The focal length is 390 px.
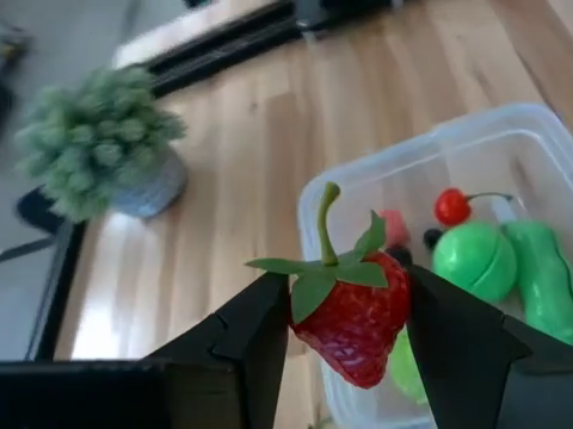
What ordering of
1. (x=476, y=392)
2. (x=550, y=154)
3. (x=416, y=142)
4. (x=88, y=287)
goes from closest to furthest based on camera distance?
(x=476, y=392) < (x=550, y=154) < (x=416, y=142) < (x=88, y=287)

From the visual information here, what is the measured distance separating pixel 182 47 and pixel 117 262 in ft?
1.001

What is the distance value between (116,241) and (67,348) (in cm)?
11.4

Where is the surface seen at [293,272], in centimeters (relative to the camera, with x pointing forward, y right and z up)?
(9.9, 0.2, -1.5)

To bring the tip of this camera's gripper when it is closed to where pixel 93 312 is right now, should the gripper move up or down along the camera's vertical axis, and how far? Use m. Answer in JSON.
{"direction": "down", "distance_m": 0.078}

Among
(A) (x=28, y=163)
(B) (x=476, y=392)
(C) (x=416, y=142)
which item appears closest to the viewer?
(B) (x=476, y=392)

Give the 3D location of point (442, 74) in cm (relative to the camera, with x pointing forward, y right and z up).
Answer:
(34.2, 14.2, 12.8)

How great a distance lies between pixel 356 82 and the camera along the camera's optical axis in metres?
0.384

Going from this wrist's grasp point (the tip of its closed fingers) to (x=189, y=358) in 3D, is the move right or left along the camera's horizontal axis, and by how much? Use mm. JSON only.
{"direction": "left", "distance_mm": 34}

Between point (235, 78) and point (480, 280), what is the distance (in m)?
0.378

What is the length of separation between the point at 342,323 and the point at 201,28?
22.21 inches

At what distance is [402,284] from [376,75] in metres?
0.327

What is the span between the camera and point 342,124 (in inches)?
14.39

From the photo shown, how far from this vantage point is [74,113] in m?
0.339

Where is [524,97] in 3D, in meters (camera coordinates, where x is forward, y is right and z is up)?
(0.294, 0.191, 0.095)

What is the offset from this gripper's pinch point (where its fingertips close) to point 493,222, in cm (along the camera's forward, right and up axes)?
(15.1, 12.6, 1.5)

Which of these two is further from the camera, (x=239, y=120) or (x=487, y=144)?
(x=239, y=120)

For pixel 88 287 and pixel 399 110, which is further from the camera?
pixel 88 287

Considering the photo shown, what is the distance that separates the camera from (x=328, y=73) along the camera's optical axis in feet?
1.339

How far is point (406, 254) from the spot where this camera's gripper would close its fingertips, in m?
0.179

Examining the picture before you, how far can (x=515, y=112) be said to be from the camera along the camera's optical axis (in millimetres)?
290

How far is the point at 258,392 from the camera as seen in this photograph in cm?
6.9

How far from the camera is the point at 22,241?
208.6 centimetres

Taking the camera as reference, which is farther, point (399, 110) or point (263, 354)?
point (399, 110)

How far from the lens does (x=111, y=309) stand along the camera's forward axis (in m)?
0.390

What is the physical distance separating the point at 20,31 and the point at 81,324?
13.514ft

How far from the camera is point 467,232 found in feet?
0.719
